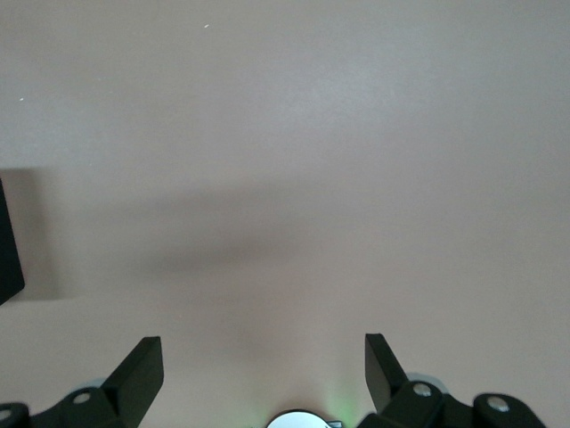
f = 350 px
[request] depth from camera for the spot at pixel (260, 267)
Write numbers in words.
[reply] Sixty-four centimetres.
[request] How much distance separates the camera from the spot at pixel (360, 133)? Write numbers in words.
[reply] Fifty-eight centimetres.
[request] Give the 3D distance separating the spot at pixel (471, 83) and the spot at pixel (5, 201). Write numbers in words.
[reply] Eighty-four centimetres.
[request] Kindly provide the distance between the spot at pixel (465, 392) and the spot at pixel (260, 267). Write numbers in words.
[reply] Forty-nine centimetres.
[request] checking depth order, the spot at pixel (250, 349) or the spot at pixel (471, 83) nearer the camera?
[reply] The spot at pixel (471, 83).
